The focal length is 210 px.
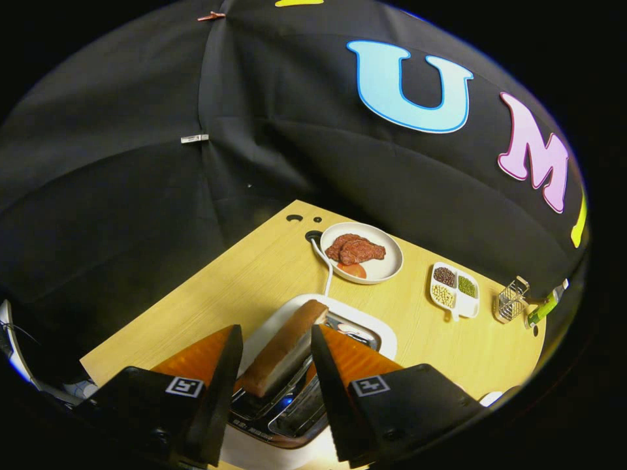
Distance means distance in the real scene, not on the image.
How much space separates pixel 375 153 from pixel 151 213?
2.422ft

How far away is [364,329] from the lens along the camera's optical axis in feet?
0.57

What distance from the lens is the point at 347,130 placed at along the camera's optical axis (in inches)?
20.53

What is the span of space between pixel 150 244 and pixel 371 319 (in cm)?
76.3

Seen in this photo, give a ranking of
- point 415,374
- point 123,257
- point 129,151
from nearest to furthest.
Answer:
point 415,374, point 129,151, point 123,257

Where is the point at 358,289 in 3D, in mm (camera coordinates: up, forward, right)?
(-124, 413, 94)

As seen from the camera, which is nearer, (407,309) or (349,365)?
(349,365)

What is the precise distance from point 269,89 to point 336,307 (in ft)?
2.31

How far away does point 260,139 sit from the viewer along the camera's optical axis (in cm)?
65.7

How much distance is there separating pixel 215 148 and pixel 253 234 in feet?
1.47

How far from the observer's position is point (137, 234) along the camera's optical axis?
54.4 cm

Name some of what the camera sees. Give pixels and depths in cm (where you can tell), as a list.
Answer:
- table (249, 274): 40.8 cm
- wire basket (510, 300)
- toaster (314, 399)
- plate (389, 262): 48.1 cm

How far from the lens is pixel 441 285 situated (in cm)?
41.7

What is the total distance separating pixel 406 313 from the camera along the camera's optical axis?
36.8 cm

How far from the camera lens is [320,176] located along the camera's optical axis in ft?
2.15

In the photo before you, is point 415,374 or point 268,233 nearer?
point 415,374

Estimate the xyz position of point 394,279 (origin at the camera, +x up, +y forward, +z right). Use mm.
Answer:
(-111, 447, 183)

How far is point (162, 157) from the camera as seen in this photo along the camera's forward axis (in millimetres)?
530
